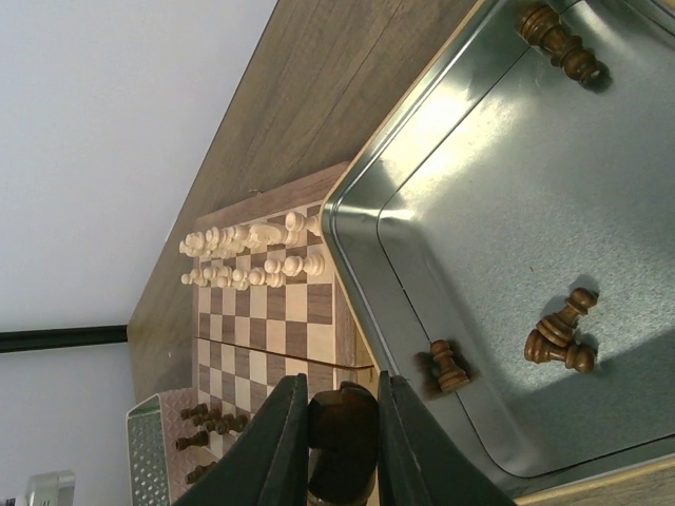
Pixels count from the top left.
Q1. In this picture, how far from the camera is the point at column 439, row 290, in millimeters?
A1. Approximately 255 millimeters.

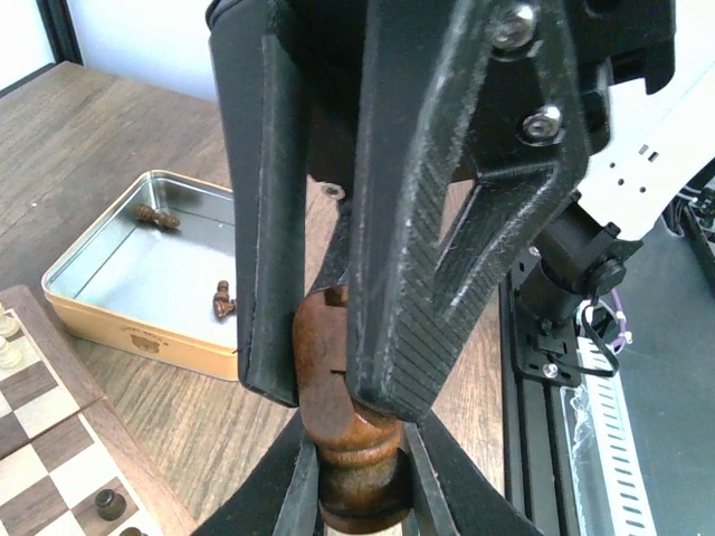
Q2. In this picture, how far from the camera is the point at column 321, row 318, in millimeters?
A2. Approximately 72 millimeters.

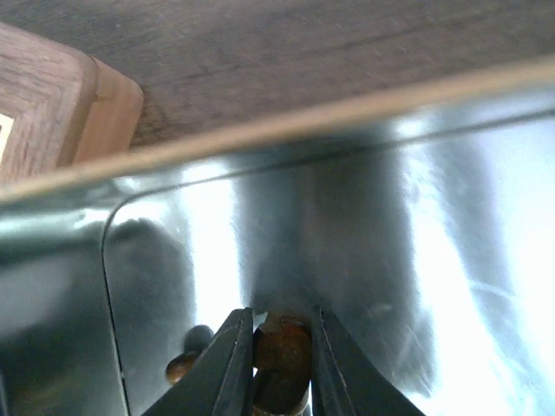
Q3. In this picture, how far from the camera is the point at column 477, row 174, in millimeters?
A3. Approximately 94 millimeters.

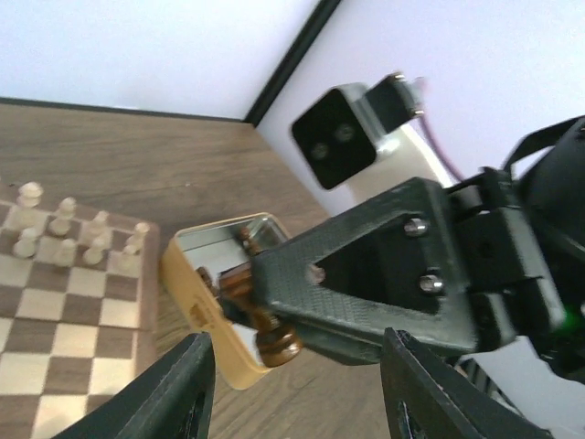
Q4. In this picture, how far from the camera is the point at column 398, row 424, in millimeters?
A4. Approximately 80 millimeters.

